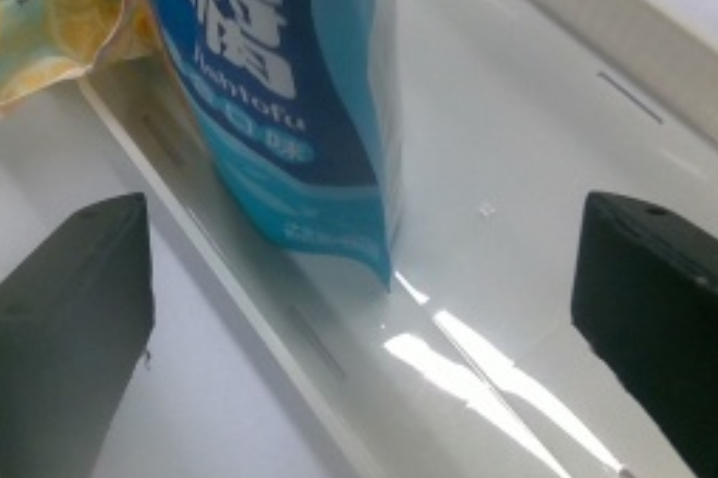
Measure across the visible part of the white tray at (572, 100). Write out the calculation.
Actual size ≈ 21.4 cm
Edge pixels: (343, 448), (650, 7)
Size in pixels = √((650 − 343)² + (448 − 7)²) = 537 px
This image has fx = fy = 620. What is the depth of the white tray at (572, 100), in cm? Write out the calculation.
Depth = focal length × actual size / size in pixels = 620 × 21.4 / 537 = 24.7 cm
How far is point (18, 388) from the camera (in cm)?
6.7
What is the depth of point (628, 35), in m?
0.264
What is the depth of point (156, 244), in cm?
26.3
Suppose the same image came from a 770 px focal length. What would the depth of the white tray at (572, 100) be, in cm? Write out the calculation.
Depth = focal length × actual size / size in pixels = 770 × 21.4 / 537 = 30.7 cm
